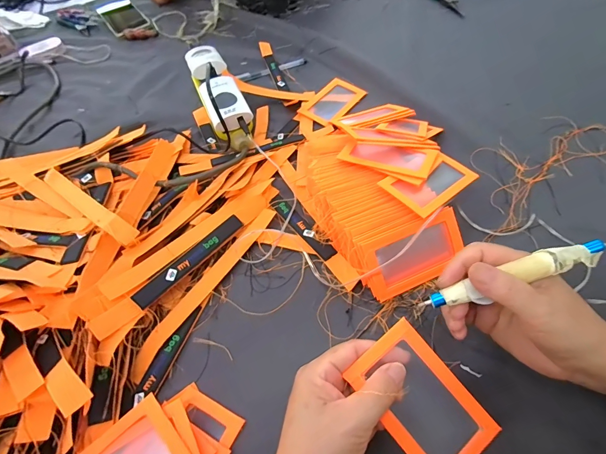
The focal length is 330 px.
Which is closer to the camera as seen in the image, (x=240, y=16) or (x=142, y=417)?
(x=142, y=417)

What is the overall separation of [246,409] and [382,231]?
0.206 m

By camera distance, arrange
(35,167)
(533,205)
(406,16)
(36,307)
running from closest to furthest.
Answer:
(36,307), (533,205), (35,167), (406,16)

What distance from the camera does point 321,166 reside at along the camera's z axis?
1.255 feet

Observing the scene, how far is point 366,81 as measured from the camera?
1.796 feet

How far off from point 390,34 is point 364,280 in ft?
1.643

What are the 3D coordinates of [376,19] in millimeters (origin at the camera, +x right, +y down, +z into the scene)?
(149, -409, 650)

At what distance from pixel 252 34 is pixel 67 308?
0.606m

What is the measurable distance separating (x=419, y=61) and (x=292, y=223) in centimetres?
38.4

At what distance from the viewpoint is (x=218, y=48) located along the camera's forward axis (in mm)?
679

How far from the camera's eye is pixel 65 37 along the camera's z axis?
749 mm

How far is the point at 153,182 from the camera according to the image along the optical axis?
42.5 cm

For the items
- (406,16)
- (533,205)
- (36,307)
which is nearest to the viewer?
(36,307)

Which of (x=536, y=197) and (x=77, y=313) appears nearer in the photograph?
(x=77, y=313)

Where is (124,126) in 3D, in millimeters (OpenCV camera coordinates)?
(-280, -158, 554)

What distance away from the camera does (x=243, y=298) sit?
13.96 inches

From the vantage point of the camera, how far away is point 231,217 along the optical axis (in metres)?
0.400

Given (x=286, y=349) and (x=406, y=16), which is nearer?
(x=286, y=349)

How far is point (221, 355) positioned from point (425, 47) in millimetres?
600

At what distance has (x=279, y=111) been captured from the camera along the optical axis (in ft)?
1.758

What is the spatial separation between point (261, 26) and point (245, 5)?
85mm

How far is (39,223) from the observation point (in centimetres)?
42.3

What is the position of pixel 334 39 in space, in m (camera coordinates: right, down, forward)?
(0.063, -0.353, 0.626)
